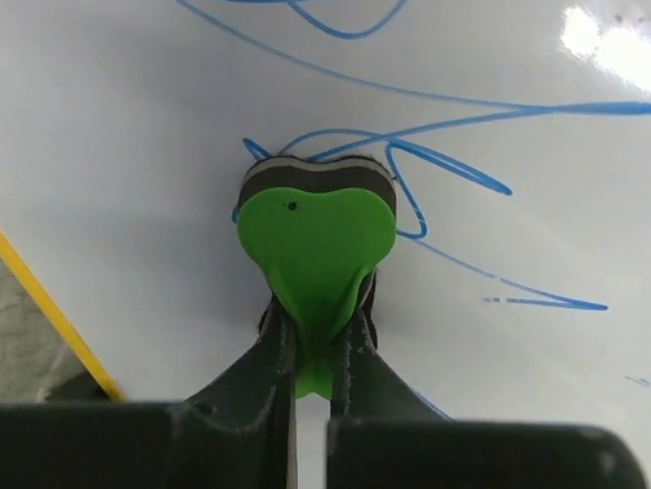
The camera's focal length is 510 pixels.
Along the camera's viewing axis, the point at <77, 8> is 11.7 centimeters out.
From where the picture was taken, the point at <600, 65> is about 11.1 centimeters away.
From the camera's viewpoint, the closer of the point at <315, 387> and the point at <338, 187> is the point at <338, 187>.
From the viewpoint of this photo, the point at <212, 93> is 12.5 centimeters away.
The camera's distance to the point at <369, 262> comes out to 12.0 centimeters.
The camera sees the point at <378, 168> at a depth of 12.5 centimeters.
